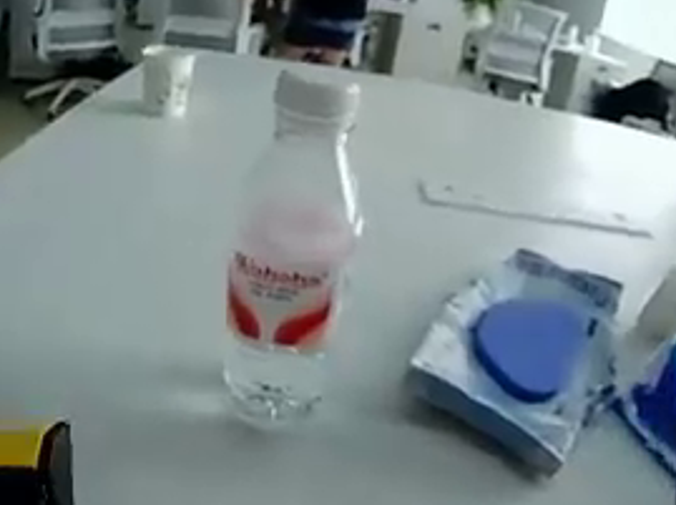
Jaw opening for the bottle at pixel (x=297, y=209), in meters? 0.045 m or so.
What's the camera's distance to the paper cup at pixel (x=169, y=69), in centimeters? 62.0 cm.
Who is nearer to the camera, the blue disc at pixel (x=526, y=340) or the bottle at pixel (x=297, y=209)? Looks like the bottle.
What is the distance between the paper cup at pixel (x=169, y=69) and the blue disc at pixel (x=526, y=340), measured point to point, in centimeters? approx 51.6 cm
